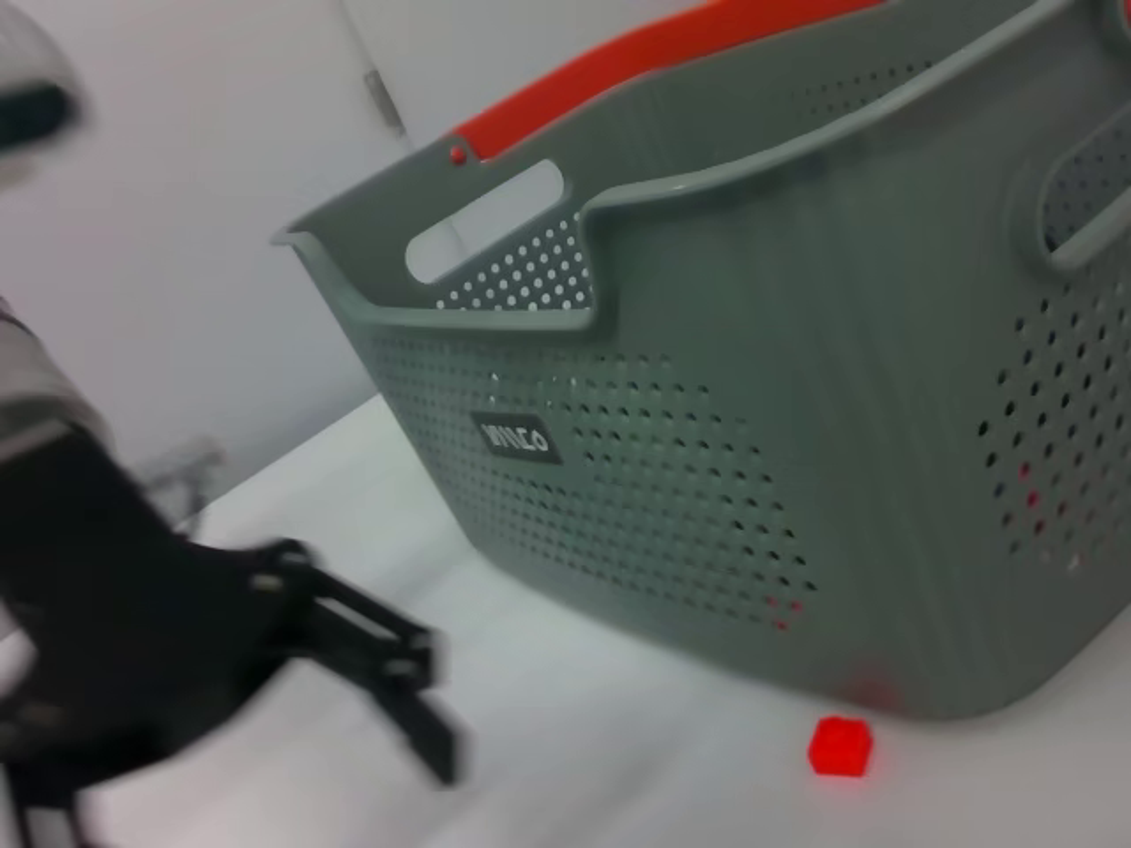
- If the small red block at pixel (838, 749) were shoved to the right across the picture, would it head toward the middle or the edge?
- The edge
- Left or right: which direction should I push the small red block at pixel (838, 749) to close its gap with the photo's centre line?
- Left
